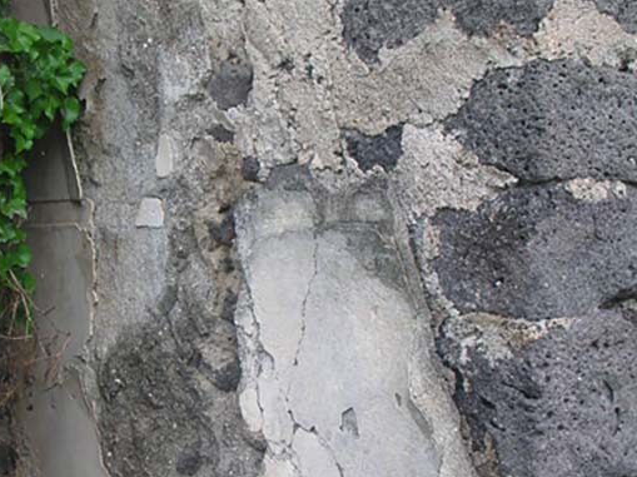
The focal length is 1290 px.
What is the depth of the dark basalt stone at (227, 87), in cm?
229.5
